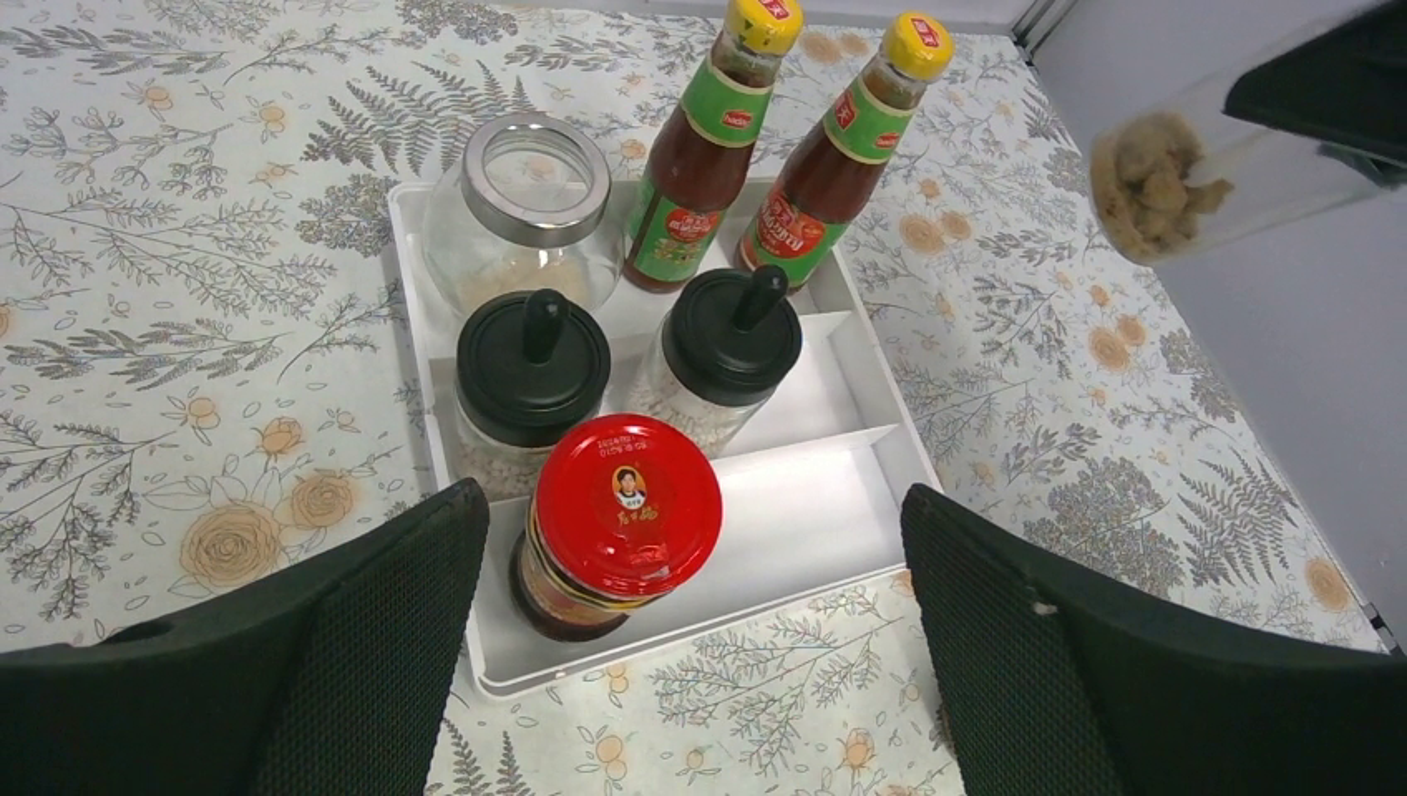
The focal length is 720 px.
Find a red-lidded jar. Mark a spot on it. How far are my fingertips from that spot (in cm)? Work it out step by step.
Where the fingertips would meet: pixel (696, 496), depth: about 14.9 cm
Red-lidded jar: pixel (618, 539), depth: about 23.8 cm
Forward = object depth - fingertip depth = 23.8 - 14.9 = 8.9 cm
Right of the fingertips: about -2.7 cm
Down from the fingertips: about 2.6 cm
Straight-line distance = sqrt(forward^2 + right^2 + down^2) = sqrt(8.9^2 + (-2.7)^2 + 2.6^2) = 9.7 cm
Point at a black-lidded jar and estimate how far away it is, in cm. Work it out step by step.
Location: (535, 352)
Opposite edges: (457, 394), (601, 394)
Size in pixels = 601 - 457 = 144 px
Physical size: about 5.6 cm
Depth = focal length * physical size / size in pixels = 720 * 5.6 / 144 = 28.0 cm
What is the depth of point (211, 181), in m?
0.393
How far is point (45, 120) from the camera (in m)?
0.378
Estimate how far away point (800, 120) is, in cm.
57.4
